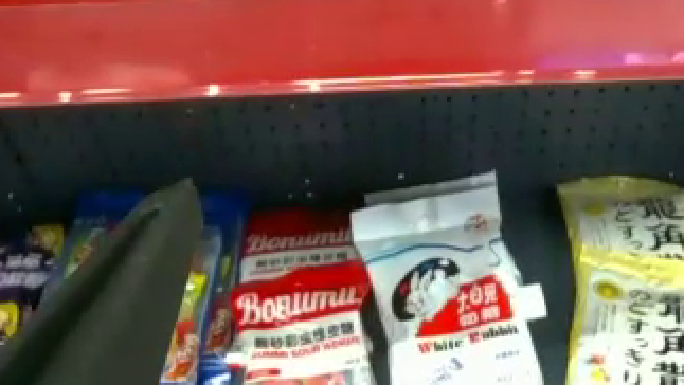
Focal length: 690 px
**Question:** Which of the two, the spot at pixel x=365, y=34 or the white packet at x=445, y=314, is further from the camera? Answer in a sentence.
**Answer:** Of the two, the spot at pixel x=365, y=34 and the white packet at x=445, y=314, the farther is the white packet at x=445, y=314.

**Question:** Is the yellow packet at x=646, y=314 less than 10 inches away from where the picture was taken? (yes/no)
**Answer:** No.

**Question:** How far from the camera would you say the spot at pixel x=505, y=297 is (inches)? Answer in a sentence.
**Answer:** The camera sees the spot at pixel x=505, y=297 at a depth of 23.7 inches.

